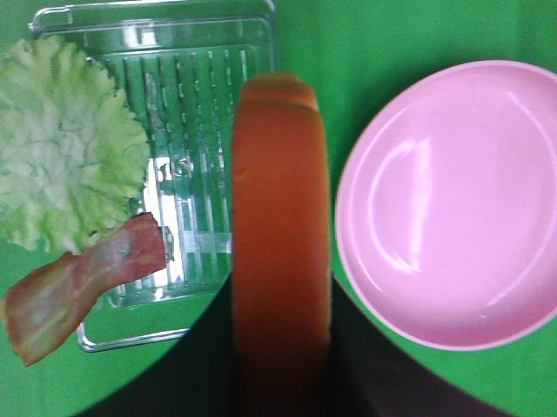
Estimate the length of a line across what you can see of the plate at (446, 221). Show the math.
Real size ≈ 19.8 cm
Edge pixels: (446, 69), (446, 348)
Size in pixels = 348 − 69 = 279 px
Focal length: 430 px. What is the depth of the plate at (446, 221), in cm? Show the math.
Depth = focal length × real size / size in pixels = 430 × 19.8 / 279 = 30.5 cm
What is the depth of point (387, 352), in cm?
7.8
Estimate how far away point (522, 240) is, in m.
0.339
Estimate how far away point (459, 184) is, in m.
0.325
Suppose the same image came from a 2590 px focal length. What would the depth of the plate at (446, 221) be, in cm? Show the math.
Depth = focal length × real size / size in pixels = 2590 × 19.8 / 279 = 183.8 cm
